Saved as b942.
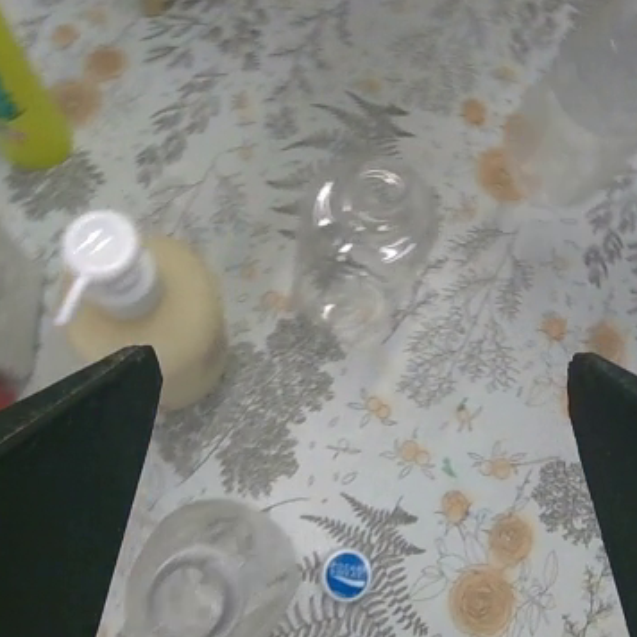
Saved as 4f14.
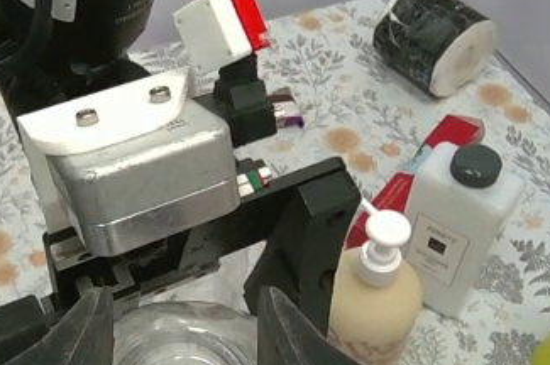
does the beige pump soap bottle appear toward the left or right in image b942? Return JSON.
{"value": "left"}
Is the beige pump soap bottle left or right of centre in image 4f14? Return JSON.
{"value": "right"}
